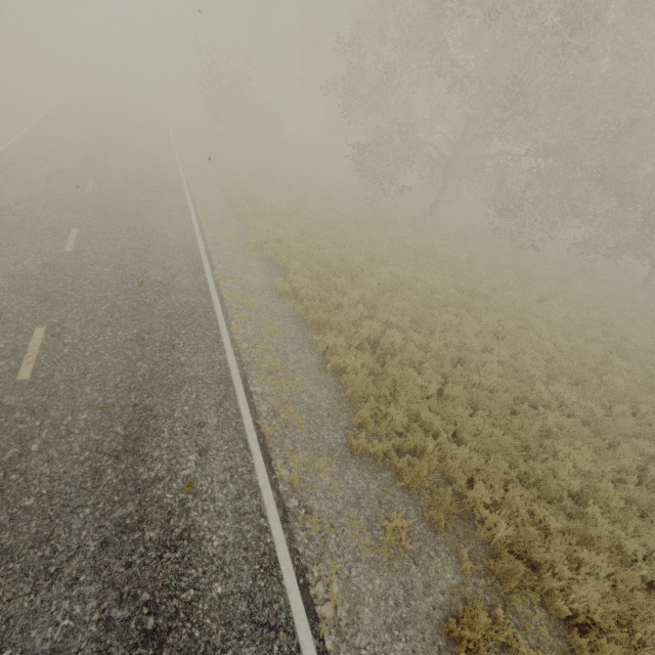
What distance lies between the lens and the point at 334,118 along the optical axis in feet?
104

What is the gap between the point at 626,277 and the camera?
65.1 feet

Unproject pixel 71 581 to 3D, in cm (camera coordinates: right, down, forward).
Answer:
(-305, 303, 390)

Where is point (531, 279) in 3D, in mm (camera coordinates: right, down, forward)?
(10004, -2332, 16047)

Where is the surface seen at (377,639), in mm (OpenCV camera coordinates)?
(657, 4122, 4332)

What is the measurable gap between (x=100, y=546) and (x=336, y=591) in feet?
10.5

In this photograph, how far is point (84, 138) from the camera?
1795cm

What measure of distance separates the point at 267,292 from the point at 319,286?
1733mm

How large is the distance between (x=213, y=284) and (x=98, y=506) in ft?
21.2

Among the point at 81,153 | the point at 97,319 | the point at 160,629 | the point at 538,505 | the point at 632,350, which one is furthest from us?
the point at 81,153

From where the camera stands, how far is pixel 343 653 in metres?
4.12

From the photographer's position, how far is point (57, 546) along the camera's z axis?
13.6ft

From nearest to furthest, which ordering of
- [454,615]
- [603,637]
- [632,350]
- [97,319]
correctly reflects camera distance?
[454,615] → [603,637] → [97,319] → [632,350]

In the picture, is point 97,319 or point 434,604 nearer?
point 434,604

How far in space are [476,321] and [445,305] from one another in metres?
1.30

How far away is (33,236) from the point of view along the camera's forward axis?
9398mm

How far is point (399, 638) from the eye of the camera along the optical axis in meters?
4.39

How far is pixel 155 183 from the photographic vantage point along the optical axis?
15.1 m

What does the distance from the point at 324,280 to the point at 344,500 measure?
6864 millimetres

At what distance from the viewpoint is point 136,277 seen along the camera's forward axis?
9000mm

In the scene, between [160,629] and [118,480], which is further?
[118,480]

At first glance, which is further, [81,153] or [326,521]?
[81,153]

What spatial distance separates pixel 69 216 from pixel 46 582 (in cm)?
1093
